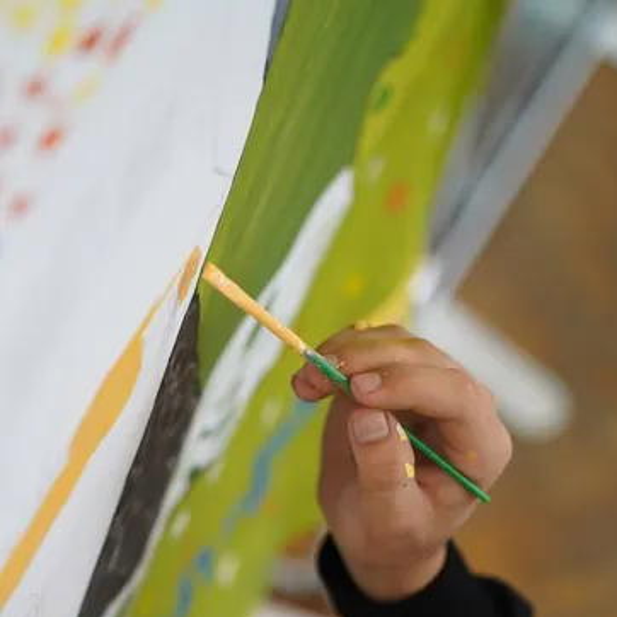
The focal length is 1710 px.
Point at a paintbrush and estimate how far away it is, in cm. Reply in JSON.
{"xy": [319, 362], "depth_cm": 84.5}
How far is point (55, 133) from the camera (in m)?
0.622
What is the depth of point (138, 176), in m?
0.672
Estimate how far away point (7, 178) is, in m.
0.609
